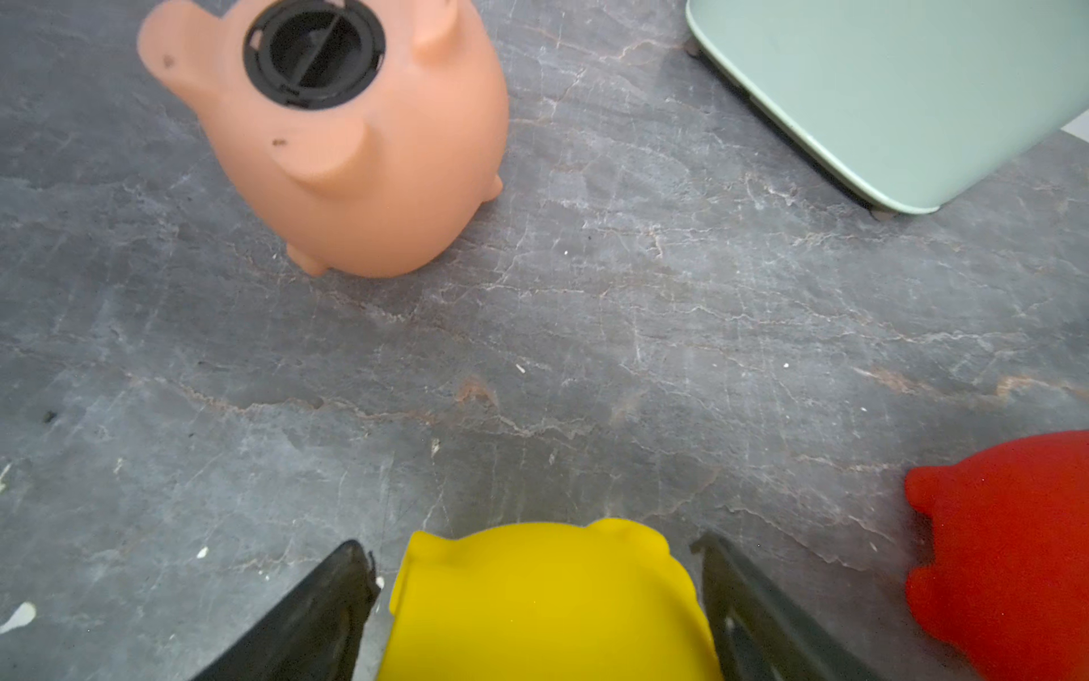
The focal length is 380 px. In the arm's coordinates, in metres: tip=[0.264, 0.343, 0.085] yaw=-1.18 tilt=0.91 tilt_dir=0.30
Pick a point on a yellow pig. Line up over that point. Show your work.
Yellow pig: pixel (548, 607)
Going straight down, the gripper lands at: (513, 546)
Error right in the picture ≈ 0.002 m
Error up in the picture ≈ -0.008 m
Picture right, in the arm's axes = (cos(yaw), sin(yaw)) = (cos(-1.18), sin(-1.18)) = (0.381, -0.925)
Picture up, in the arm's axes = (-sin(yaw), cos(yaw)) = (0.925, 0.381)
Move = error right · picture right + error up · picture up = 0.002 · (0.381, -0.925) + (-0.008) · (0.925, 0.381) = (-0.007, -0.005) m
Target = tip + move = (0.264, 0.343) + (-0.007, -0.005) = (0.257, 0.338) m
Length of the move = √((-0.007)² + (-0.005)²) = 0.009 m
Lined up already (within 0.02 m)? 0.009 < 0.02, so yes
